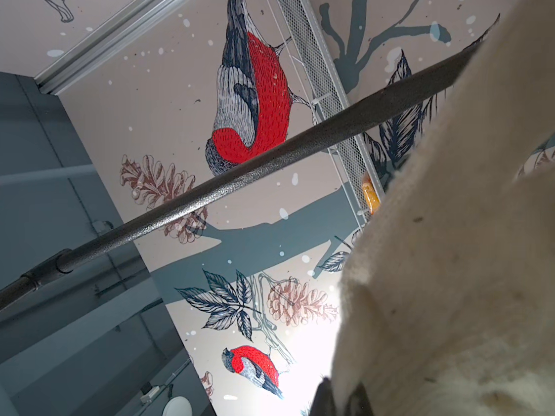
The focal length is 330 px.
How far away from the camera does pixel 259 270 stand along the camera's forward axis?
30.86 inches

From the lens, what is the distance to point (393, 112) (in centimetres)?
23.7

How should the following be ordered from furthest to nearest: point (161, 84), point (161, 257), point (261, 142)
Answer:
point (161, 257)
point (161, 84)
point (261, 142)

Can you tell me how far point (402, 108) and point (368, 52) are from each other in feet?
1.363

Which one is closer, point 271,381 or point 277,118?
point 277,118

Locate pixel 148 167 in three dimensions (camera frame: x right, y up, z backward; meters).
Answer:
(-0.287, 0.089, -0.834)

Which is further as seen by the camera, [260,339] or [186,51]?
[260,339]

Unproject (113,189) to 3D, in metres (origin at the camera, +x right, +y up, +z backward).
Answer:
(-0.380, 0.043, -0.886)

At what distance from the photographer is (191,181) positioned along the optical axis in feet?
2.624

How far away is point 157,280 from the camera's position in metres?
0.902

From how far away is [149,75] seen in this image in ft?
2.549

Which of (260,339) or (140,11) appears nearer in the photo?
(140,11)

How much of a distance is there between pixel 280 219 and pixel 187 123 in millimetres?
282

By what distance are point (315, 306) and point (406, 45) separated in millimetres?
533

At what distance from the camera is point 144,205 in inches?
34.02

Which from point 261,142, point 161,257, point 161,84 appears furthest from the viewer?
point 161,257

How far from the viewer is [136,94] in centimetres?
80.1

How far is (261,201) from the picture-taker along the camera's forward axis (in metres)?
0.745

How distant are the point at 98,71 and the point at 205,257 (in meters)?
0.453

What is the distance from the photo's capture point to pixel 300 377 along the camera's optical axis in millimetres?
803

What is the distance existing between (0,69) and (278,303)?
0.725 m

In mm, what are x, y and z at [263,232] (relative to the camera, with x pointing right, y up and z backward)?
(-24, -51, -760)

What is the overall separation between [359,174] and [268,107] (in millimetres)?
233
